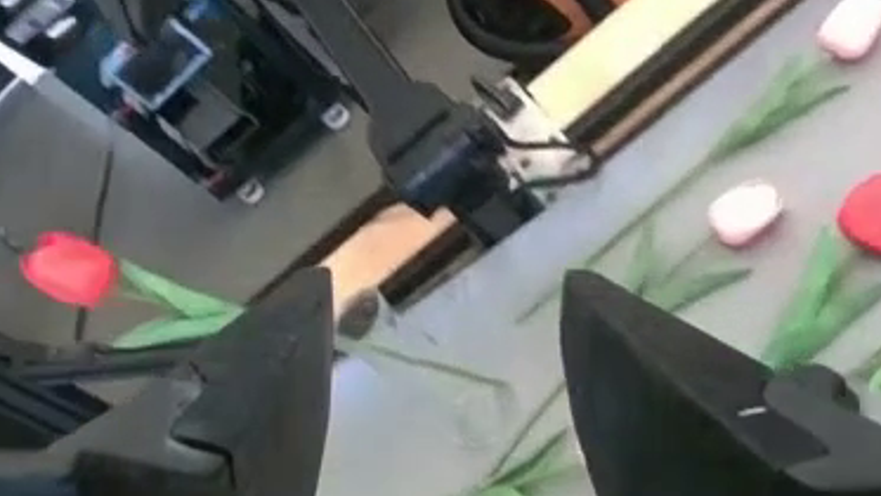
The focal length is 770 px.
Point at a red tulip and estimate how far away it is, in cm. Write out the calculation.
Pixel: (72, 270)
Opposite edges: (54, 299), (83, 240)
Size in pixels = sqrt((83 - 54)^2 + (299 - 240)^2) = 66 px
Real size ≈ 3.4 cm
Distance = focal length * real size / size in pixels = 770 * 3.4 / 66 = 39.7 cm
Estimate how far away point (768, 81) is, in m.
0.556
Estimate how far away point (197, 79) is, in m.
2.679
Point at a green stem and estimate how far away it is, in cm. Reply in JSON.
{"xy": [516, 442], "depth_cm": 51.7}
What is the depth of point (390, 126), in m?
0.578
